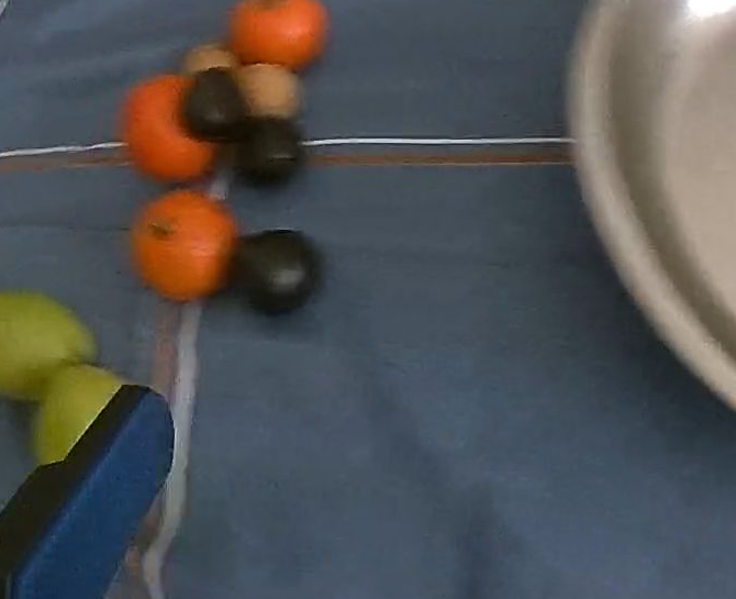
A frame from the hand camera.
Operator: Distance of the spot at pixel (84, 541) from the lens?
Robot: 80 millimetres.
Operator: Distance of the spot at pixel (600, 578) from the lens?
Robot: 172 millimetres.
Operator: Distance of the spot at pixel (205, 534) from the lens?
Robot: 207 millimetres.
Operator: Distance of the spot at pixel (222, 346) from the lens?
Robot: 230 millimetres.
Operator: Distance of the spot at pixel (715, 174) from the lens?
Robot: 203 millimetres.
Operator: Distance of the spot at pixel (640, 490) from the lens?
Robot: 178 millimetres.
